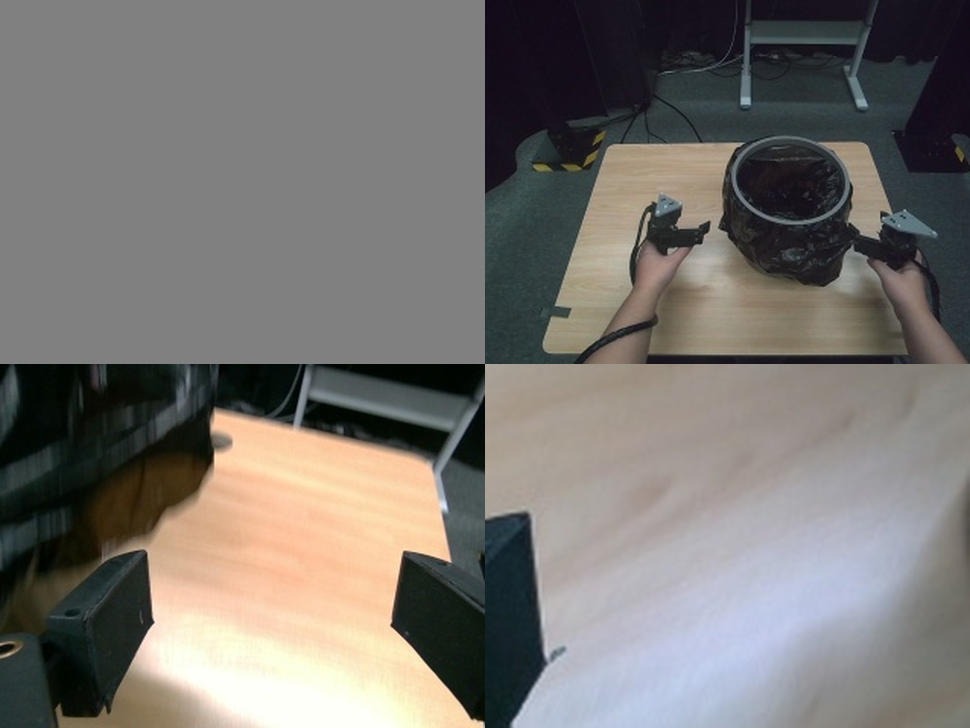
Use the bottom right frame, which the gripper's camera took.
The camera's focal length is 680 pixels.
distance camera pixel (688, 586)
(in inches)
around 8.4 in
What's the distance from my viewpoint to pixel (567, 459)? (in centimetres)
around 23.9 cm
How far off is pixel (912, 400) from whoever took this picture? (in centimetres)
around 28.1 cm
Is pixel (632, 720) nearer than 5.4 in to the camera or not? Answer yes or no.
no
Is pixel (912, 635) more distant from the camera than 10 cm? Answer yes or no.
yes
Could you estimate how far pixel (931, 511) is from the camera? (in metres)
around 0.244 m
